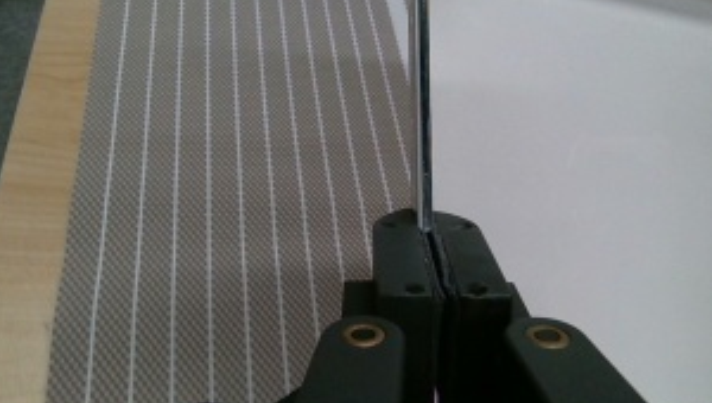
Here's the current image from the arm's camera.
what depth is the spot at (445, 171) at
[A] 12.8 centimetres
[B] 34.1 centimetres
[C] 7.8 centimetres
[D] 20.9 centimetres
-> A
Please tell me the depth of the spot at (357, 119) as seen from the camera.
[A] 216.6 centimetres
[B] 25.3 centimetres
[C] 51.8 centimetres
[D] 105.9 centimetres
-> B
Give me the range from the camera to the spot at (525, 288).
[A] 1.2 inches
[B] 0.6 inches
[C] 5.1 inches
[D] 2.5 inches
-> C
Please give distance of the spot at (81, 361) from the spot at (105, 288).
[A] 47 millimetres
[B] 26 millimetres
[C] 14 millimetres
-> B
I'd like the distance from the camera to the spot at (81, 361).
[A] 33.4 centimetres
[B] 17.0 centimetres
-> B
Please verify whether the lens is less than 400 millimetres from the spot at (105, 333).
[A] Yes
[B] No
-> A
